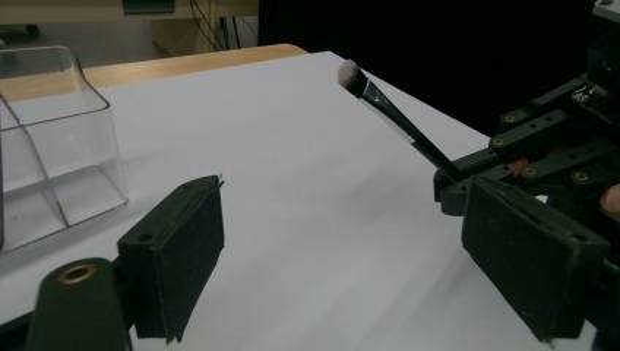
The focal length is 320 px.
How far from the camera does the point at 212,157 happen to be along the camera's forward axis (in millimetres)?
309

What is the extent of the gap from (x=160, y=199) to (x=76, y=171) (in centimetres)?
6.7

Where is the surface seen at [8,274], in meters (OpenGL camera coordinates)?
(-0.181, -0.059, -0.189)

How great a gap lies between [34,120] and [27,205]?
0.199ft

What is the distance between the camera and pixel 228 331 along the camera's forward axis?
19.1 centimetres

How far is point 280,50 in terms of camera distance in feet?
2.03

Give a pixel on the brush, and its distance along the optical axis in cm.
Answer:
(388, 110), 13.7 cm

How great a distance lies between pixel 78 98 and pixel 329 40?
52.02 inches

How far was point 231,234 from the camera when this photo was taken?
9.65 inches

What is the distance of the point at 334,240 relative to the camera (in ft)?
0.86

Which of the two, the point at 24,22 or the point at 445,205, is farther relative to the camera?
the point at 24,22

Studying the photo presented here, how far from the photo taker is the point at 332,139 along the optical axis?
1.244 ft

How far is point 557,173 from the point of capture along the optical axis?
0.17 meters

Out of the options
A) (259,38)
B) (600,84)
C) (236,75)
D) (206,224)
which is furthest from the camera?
(259,38)

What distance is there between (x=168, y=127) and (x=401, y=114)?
26.6cm

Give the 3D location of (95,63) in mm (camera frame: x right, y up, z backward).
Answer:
(-1086, 565, -1590)

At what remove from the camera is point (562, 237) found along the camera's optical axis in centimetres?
6.2

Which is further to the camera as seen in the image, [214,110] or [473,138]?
[473,138]

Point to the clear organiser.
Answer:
(59, 146)
